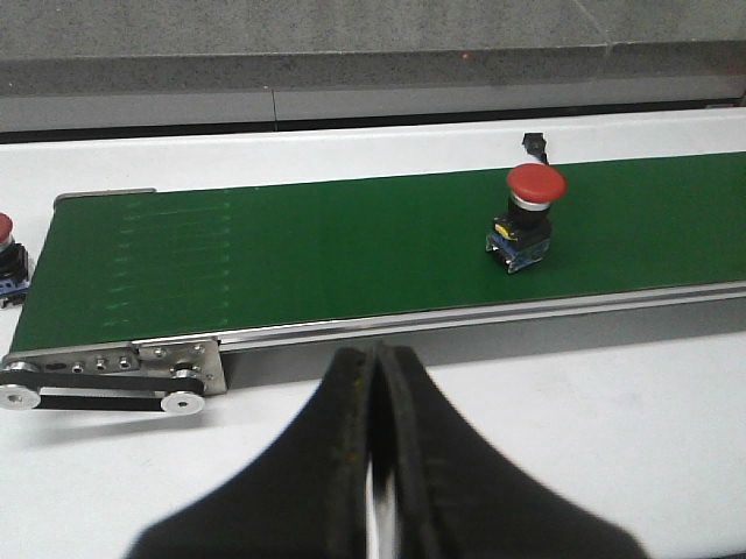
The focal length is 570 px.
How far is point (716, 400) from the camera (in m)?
0.433
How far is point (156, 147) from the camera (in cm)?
62.4
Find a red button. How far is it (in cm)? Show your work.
Location: (537, 183)
Edge pixels: (507, 182), (565, 182)
Apparent size = 565 - 507 = 58 px
Physical size: about 3.8 cm
Depth = focal length * physical size / apparent size = 570 * 3.8 / 58 = 37.3 cm
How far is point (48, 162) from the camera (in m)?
0.599
